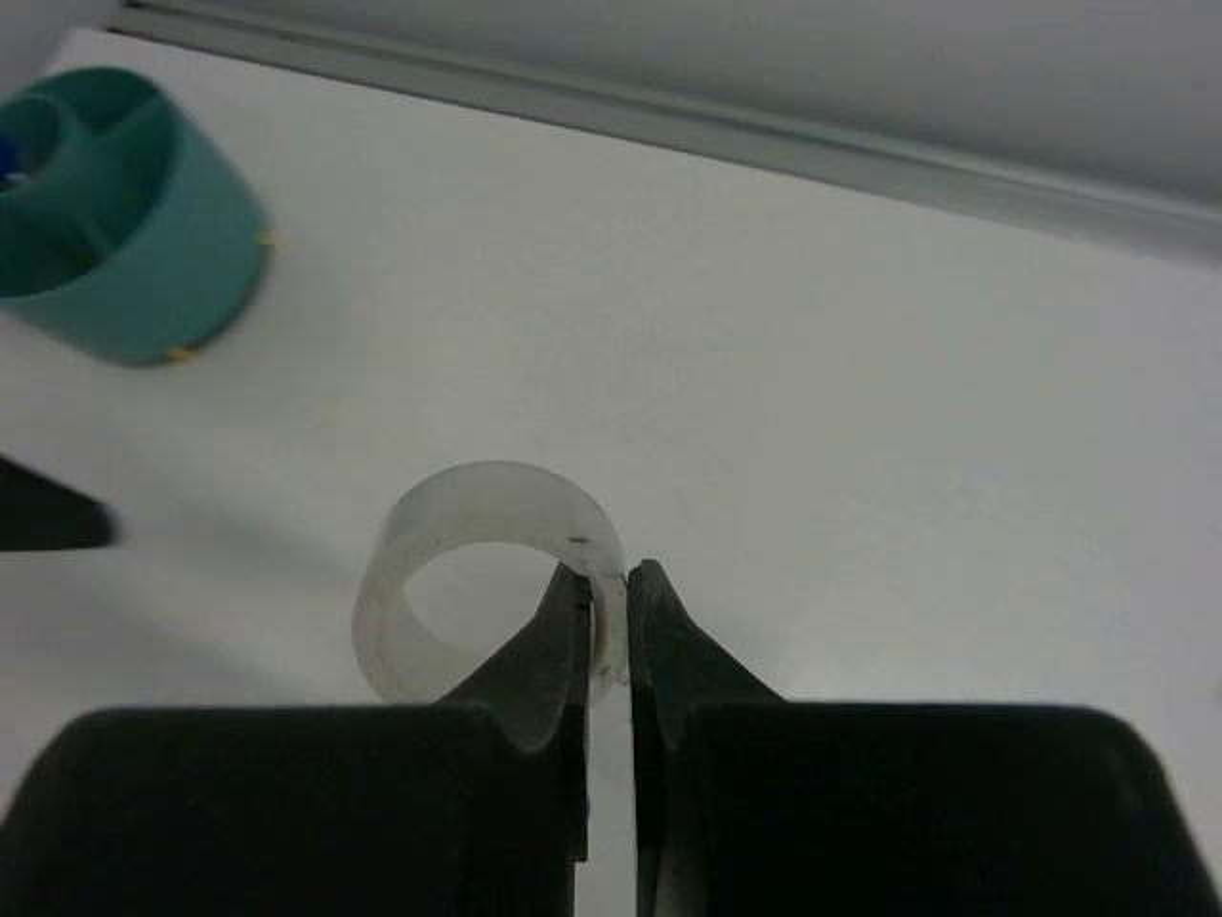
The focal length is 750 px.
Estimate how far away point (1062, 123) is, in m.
0.42
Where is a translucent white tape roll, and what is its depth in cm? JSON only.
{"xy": [493, 575], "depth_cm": 38.8}
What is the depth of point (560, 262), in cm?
44.2
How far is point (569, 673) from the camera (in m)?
0.09
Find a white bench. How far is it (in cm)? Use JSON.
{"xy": [860, 383], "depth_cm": 39.2}
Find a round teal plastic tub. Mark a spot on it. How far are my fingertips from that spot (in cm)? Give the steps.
Where the fingertips would meet: pixel (610, 581), depth ≈ 14.9 cm
Round teal plastic tub: pixel (121, 228), depth ≈ 40.0 cm
Forward = object depth - fingertip depth = 40.0 - 14.9 = 25.1 cm
Right of the fingertips ≈ -26.7 cm
Down from the fingertips ≈ -15.0 cm
Straight-line distance = √(forward² + right² + down²) = √(25.1² + (-26.7)² + (-15.0)²) = 39.6 cm
